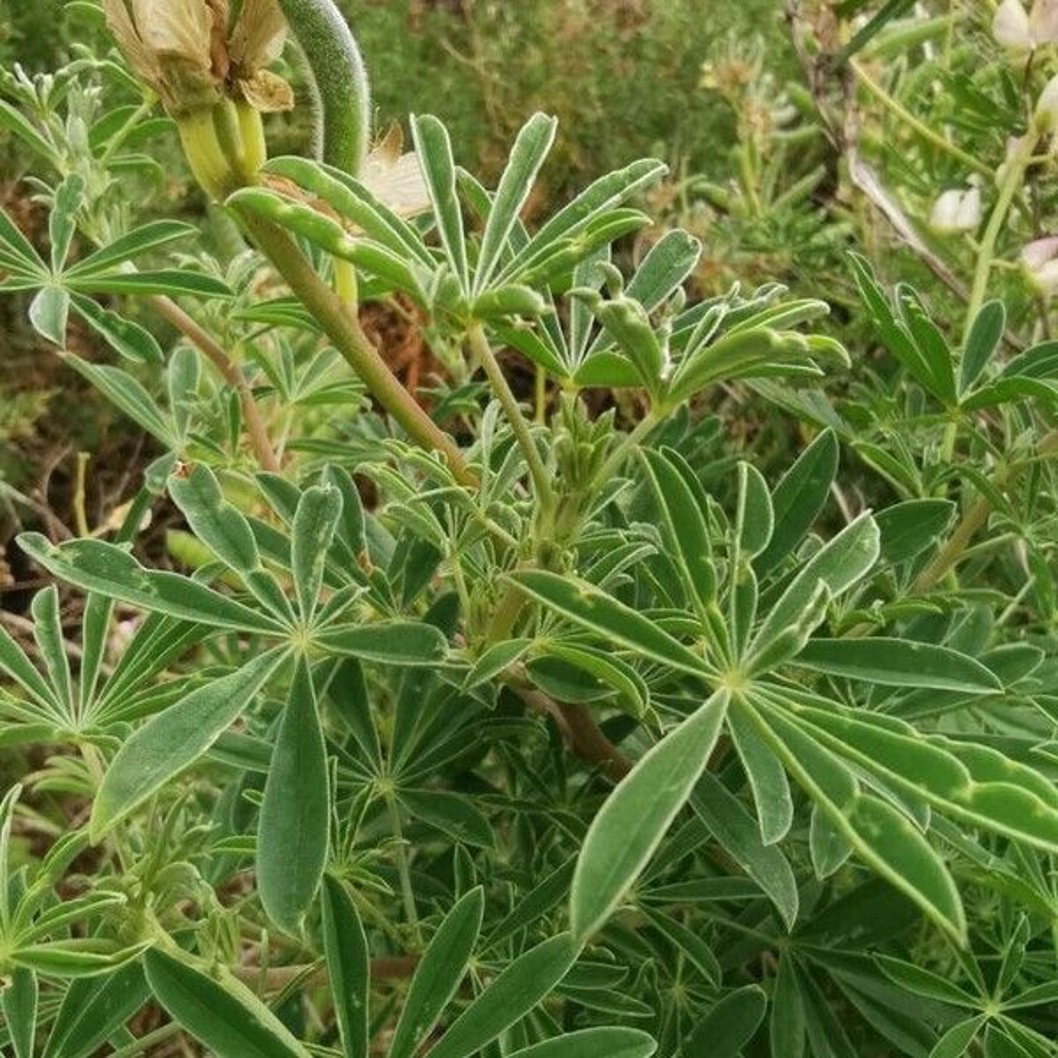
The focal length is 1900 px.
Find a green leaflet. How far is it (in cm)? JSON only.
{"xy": [141, 584], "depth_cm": 29.7}
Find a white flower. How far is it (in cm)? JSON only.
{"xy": [395, 175], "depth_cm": 31.5}
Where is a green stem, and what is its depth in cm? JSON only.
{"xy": [353, 341], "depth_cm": 29.6}
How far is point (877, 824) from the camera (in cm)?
24.9
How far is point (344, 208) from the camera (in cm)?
27.5
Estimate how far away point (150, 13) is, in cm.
26.6
